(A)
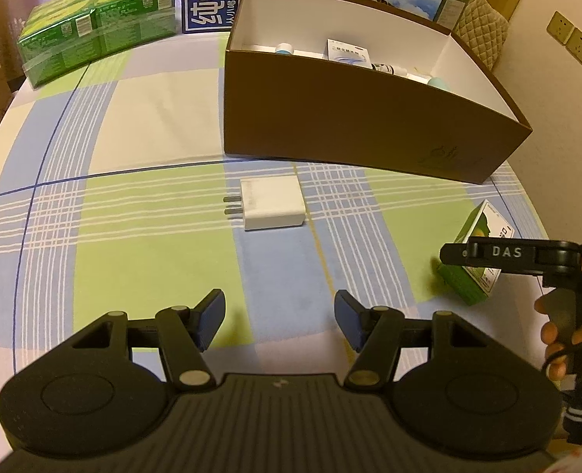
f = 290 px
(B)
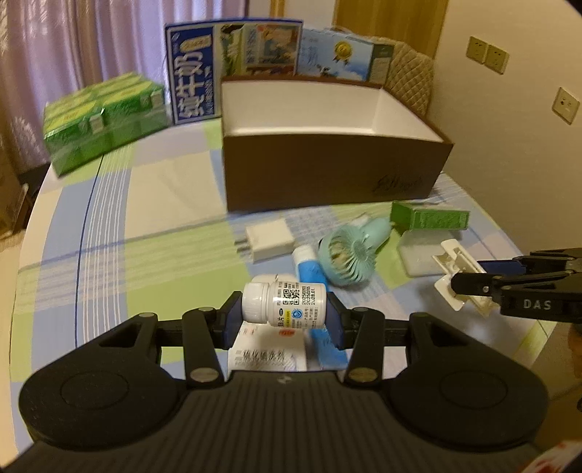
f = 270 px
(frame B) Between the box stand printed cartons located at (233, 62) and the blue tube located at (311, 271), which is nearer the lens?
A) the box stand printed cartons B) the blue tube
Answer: B
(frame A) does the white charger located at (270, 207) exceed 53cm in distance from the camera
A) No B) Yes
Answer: A
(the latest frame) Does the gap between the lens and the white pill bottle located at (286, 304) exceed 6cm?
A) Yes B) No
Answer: A
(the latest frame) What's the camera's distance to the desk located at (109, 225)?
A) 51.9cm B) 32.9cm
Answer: B
